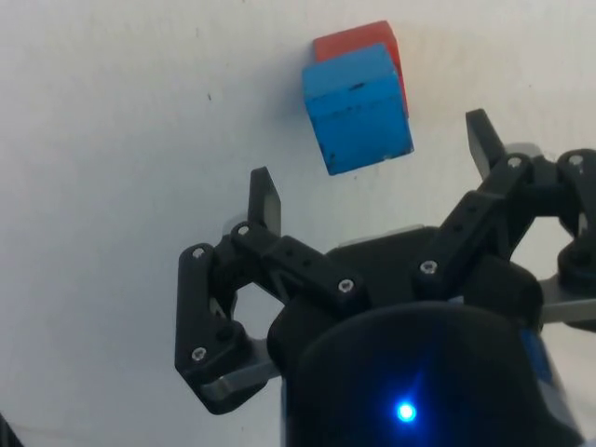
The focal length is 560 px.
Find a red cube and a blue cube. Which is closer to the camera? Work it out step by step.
Red cube: pixel (359, 43), depth ≈ 34.2 cm
Blue cube: pixel (358, 110), depth ≈ 29.6 cm
Compare the depths: 29.6 < 34.2
Closer: blue cube
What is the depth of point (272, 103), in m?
0.398
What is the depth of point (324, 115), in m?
0.297
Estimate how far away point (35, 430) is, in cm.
59.8
